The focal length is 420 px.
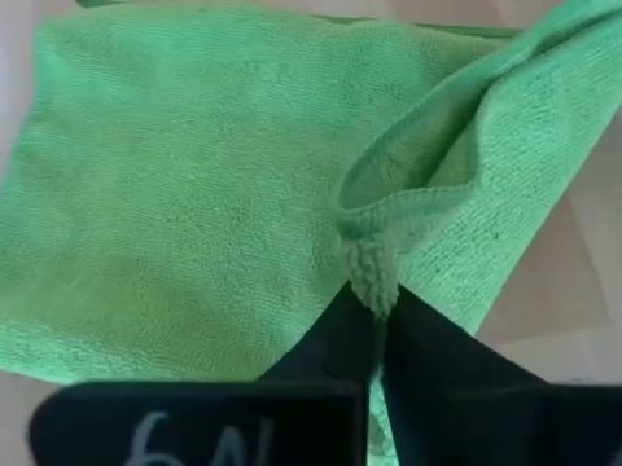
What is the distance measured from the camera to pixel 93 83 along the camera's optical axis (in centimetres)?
20.1

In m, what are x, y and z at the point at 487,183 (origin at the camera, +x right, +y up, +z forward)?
(0.057, 0.016, 0.134)

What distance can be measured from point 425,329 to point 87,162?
0.588 ft

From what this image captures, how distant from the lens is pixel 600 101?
145mm

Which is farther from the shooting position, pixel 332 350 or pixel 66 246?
pixel 66 246

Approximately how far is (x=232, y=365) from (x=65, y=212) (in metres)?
0.10

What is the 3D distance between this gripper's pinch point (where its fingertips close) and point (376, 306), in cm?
2.3

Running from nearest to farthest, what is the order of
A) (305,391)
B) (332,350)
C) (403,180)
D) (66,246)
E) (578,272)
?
1. (305,391)
2. (332,350)
3. (403,180)
4. (578,272)
5. (66,246)

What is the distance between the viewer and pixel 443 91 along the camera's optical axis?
14.3 centimetres

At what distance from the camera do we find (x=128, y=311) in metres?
0.17

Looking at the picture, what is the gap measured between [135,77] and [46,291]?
10.5 centimetres

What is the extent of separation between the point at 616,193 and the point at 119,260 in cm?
21.0

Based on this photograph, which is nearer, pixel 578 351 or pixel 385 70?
pixel 578 351

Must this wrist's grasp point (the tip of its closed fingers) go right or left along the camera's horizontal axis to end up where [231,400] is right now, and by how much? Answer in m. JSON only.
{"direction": "left", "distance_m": 0.020}

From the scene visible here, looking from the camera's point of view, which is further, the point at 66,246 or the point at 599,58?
the point at 66,246

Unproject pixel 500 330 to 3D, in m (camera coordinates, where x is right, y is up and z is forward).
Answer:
(0.074, -0.038, 0.160)

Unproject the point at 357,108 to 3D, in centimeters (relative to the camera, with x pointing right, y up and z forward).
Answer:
(2.0, 5.5, 18.2)

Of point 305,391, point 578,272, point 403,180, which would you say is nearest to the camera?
point 305,391

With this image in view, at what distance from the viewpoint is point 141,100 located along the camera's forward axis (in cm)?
19.9

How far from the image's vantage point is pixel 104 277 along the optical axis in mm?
176

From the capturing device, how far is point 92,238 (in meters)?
0.18

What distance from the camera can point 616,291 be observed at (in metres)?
0.16

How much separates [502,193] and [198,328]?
12.2 cm

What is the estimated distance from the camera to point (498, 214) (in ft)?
0.44

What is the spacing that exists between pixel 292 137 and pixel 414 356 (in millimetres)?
135

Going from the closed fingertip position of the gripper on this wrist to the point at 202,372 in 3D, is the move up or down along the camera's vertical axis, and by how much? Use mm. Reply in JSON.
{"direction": "down", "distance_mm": 35}

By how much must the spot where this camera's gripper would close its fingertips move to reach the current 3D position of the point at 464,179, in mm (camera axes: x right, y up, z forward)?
(36, 36, 25)
